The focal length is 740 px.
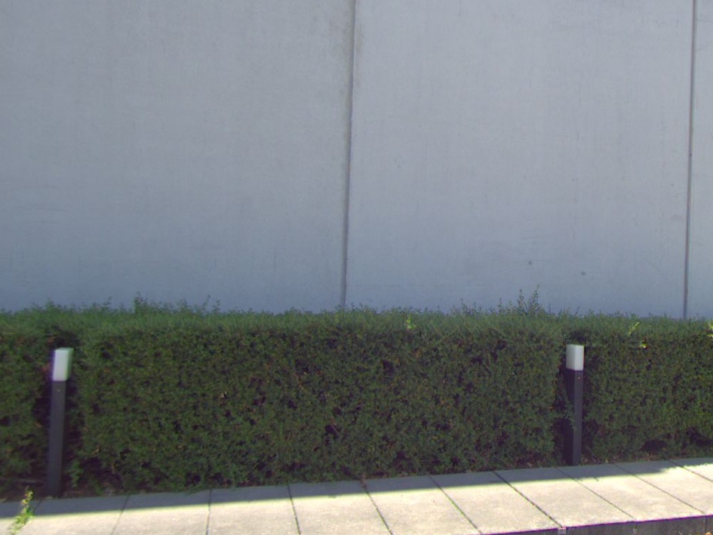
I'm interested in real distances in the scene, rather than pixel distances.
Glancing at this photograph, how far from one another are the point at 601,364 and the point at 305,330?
6.15ft

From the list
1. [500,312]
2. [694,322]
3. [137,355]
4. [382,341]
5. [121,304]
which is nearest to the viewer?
[137,355]

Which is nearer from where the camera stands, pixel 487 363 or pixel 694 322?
pixel 487 363

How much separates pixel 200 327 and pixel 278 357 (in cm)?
44

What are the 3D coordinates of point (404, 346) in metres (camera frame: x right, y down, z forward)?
(0.29, 0.44, 4.36)

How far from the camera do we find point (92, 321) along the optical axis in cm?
466

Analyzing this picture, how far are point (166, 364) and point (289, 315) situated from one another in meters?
0.98

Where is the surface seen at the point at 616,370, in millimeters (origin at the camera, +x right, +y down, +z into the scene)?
(1653, 635, 4552)

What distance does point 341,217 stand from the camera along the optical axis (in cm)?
550

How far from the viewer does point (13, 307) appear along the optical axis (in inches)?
202

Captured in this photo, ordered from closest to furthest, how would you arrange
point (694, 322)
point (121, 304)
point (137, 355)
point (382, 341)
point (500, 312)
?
point (137, 355) → point (382, 341) → point (500, 312) → point (121, 304) → point (694, 322)

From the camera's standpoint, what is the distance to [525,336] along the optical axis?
446cm

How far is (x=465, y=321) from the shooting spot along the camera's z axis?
491cm

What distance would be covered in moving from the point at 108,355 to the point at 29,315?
0.88 meters

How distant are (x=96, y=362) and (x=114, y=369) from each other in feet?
0.30

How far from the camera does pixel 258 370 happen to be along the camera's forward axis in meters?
4.18

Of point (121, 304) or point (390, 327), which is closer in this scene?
point (390, 327)

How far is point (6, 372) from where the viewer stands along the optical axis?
4040 millimetres

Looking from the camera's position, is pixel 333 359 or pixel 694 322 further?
pixel 694 322

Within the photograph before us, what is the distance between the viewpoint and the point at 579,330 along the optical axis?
15.2ft

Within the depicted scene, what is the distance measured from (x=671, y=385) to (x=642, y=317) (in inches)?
20.1

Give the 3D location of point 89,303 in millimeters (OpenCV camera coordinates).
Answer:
(-1718, 226, 5203)

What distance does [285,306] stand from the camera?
542 centimetres
